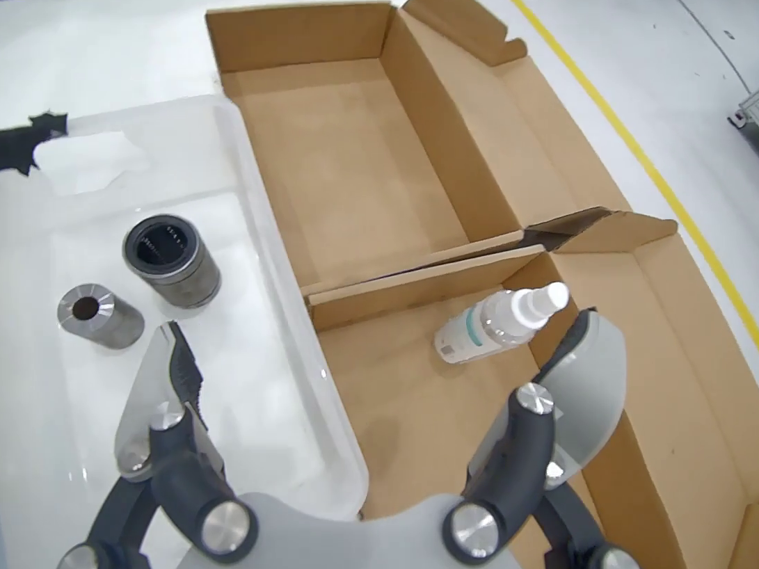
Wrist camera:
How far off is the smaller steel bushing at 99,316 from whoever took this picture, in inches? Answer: 8.9 in
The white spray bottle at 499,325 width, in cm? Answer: 4.0 cm
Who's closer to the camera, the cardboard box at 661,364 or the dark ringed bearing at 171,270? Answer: The dark ringed bearing
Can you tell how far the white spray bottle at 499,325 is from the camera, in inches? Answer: 8.6 in
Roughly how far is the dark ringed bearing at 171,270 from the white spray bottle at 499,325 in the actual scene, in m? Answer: 0.224 m
